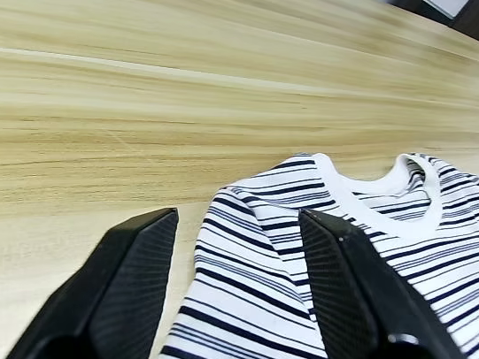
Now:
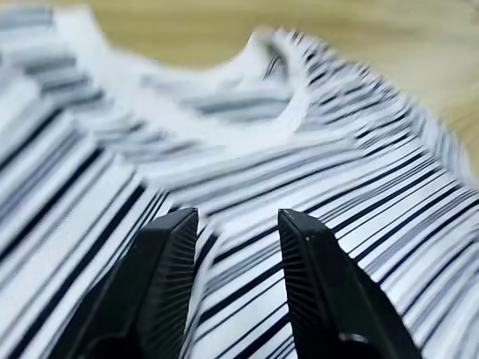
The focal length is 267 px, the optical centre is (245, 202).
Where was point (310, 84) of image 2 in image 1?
[441, 192]
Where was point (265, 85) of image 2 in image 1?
[414, 193]
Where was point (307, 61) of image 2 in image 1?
[441, 176]
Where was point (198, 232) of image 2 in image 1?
hidden
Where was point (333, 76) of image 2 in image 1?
[458, 186]
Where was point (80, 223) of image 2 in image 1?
hidden
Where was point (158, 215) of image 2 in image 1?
hidden
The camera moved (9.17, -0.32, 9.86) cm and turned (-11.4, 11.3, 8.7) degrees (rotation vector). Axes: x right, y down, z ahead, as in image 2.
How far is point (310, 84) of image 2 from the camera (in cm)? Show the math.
Same point in image 1: (441, 192)
Lens distortion: small
Without the rotation = (441, 192) rotated by (11.4, -11.3, -8.7) degrees = (368, 118)
Shift in x = 368 - 310 = 58 px
Pixels from centre = 368 - 245 = 123 px
Depth = (focal length * move right - pixels from centre * move ahead) / shift = (267 * 9.17 - 123 * 9.86) / 58 = (2448.39 - 1212.78) / 58 = 1235.61 / 58 = 21.3 cm
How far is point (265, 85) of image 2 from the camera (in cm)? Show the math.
Same point in image 1: (414, 193)
Lens distortion: small
Without the rotation = (414, 193) rotated by (11.4, -11.3, -8.7) degrees = (345, 122)
Shift in x = 345 - 265 = 80 px
Pixels from centre = 345 - 245 = 100 px
Depth = (focal length * move right - pixels from centre * move ahead) / shift = (267 * 9.17 - 100 * 9.86) / 80 = (2448.39 - 986) / 80 = 1462.39 / 80 = 18.3 cm
